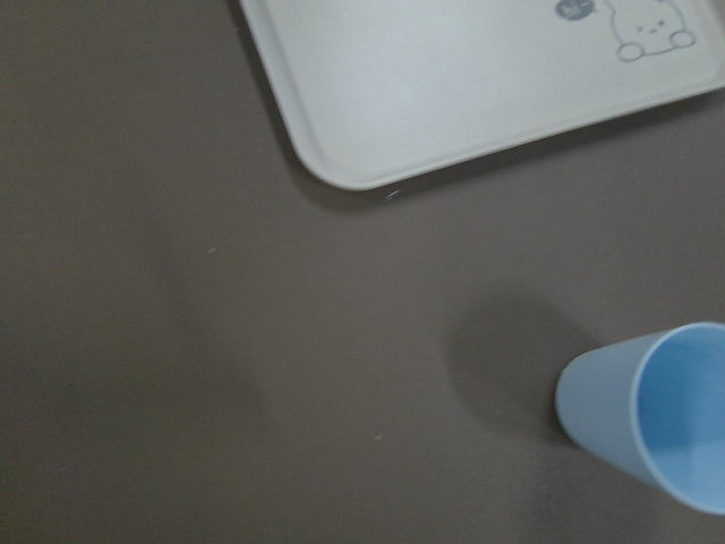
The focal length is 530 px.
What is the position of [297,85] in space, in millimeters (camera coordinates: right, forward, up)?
(-37, 293, 106)

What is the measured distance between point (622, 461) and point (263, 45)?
275 mm

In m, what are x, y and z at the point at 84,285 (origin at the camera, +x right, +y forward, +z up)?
(-0.146, 0.276, -0.005)

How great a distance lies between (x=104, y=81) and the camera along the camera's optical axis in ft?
0.949

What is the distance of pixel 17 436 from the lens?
0.872 ft

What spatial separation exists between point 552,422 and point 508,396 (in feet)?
0.089

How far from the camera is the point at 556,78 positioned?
0.302m

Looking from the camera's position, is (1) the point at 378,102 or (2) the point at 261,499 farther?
(1) the point at 378,102

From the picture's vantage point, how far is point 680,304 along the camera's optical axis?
29.1 cm

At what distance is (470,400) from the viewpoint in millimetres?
279

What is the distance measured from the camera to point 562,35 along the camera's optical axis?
1.002 feet

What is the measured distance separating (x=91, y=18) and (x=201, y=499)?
267mm

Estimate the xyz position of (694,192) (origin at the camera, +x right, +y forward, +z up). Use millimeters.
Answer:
(189, 299, 47)

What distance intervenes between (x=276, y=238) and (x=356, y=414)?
0.102m

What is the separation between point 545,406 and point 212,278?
0.190 meters

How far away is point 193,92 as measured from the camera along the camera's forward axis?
0.956 ft

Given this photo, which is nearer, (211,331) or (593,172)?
(211,331)

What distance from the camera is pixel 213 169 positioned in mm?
287

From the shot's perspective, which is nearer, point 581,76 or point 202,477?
point 202,477

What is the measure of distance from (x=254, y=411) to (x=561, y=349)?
167 mm

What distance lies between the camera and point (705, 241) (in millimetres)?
296
